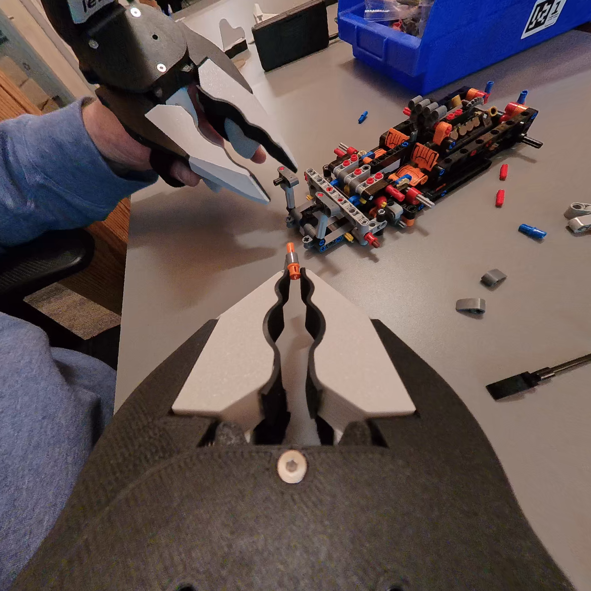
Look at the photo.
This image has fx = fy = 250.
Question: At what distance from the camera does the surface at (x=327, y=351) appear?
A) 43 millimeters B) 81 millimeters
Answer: B)

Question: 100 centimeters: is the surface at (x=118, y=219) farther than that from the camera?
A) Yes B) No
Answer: B)

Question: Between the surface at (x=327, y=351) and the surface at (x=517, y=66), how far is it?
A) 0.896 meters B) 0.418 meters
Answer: B)

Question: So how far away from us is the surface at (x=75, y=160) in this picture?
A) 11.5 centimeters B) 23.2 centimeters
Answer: B)

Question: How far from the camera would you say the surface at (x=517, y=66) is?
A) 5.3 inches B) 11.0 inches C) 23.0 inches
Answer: B)

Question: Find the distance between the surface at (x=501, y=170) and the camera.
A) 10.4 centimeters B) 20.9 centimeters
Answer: B)

